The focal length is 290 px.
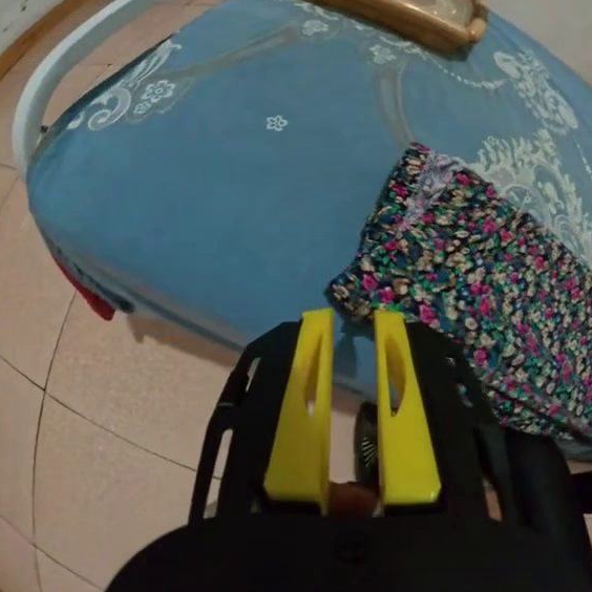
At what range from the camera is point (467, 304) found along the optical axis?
0.29 metres

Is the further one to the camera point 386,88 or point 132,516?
point 132,516

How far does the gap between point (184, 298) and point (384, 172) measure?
28.1 centimetres

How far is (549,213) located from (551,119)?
0.32 meters

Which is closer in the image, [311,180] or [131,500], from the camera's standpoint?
[311,180]

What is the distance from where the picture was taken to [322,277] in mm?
310

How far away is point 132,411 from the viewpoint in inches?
33.50

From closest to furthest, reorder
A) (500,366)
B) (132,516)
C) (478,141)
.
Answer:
(500,366), (478,141), (132,516)

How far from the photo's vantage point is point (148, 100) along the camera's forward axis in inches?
13.28

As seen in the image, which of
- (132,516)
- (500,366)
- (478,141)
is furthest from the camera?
(132,516)

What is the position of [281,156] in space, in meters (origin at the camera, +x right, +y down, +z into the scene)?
(-0.022, -0.166, 0.335)

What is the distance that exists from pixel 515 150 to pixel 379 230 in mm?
360

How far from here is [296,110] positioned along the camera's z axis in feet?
1.16

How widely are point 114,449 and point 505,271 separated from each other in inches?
45.51

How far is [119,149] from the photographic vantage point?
32.1 cm

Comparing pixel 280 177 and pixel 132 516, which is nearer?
pixel 280 177

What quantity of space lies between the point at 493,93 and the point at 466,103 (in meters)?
0.11

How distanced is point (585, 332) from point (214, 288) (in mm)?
530

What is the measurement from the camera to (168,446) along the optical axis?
836mm

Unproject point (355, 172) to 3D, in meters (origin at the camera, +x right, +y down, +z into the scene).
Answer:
(0.068, -0.152, 0.339)

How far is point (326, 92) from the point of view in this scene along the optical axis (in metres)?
0.37

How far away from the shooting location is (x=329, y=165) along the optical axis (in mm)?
338

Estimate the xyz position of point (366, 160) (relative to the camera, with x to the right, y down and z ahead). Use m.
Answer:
(0.083, -0.174, 0.345)
